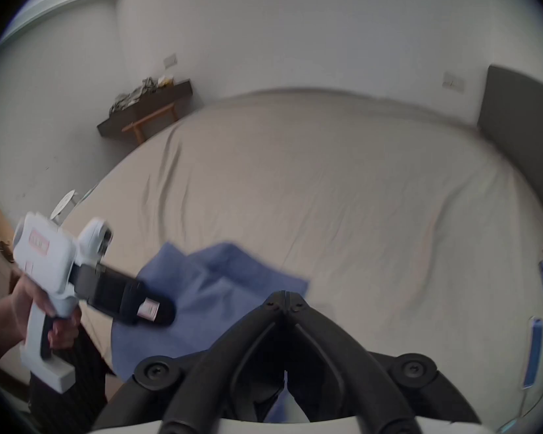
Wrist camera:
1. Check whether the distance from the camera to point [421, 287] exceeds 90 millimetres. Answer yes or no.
Yes
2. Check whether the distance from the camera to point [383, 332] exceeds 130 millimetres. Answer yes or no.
Yes
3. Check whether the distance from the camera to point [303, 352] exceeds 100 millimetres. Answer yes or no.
No
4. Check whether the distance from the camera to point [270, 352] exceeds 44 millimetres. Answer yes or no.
Yes
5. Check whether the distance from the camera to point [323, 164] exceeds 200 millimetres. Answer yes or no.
Yes
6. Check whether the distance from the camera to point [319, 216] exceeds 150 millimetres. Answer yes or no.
Yes
